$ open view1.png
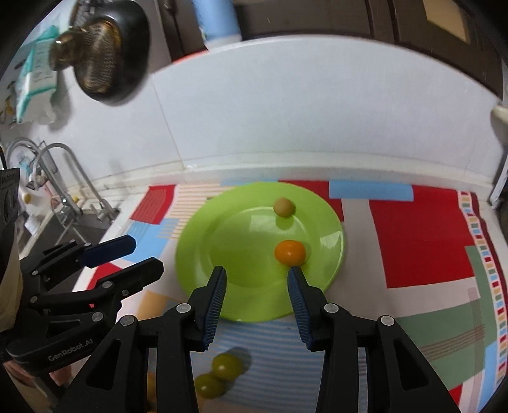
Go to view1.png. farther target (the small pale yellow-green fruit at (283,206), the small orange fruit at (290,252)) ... The small pale yellow-green fruit
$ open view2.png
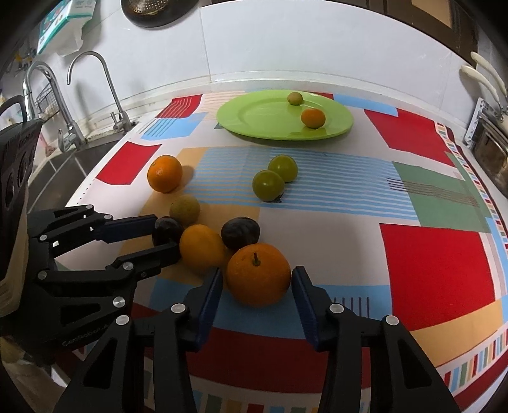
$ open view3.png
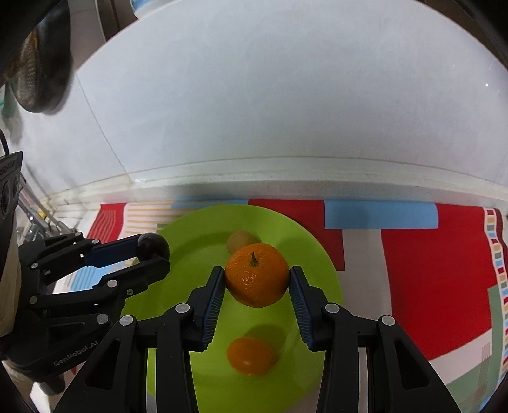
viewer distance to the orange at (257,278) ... 10.3 cm
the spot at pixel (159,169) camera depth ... 23.1 cm
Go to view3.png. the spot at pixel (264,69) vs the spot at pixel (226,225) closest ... The spot at pixel (264,69)
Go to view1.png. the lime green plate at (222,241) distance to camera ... 26.8 cm
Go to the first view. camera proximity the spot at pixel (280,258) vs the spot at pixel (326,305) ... The spot at pixel (326,305)
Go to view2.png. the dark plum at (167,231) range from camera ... 13.7 cm
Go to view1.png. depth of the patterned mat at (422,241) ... 20.3 cm
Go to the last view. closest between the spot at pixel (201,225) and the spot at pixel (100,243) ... The spot at pixel (100,243)
